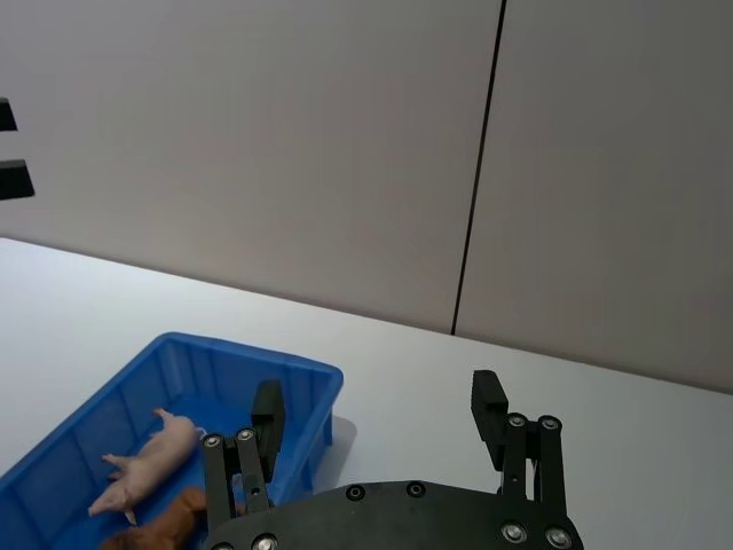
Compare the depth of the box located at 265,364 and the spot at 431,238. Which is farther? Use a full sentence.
From the camera's viewpoint, the farther of the box located at 265,364 and the spot at 431,238 is the spot at 431,238.
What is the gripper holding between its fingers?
Nothing; the gripper is open.
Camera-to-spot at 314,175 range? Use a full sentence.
The distance from the camera to the spot at 314,175 is 50.5 cm.
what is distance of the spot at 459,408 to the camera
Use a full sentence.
The spot at 459,408 sits 43.6 cm from the camera.
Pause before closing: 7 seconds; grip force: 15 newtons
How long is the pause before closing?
The pause before closing is 7 seconds.
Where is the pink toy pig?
The pink toy pig is lying in the blue bin, next to a reddish-brown toy.
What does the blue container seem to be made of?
The blue container seems to be made of plastic.
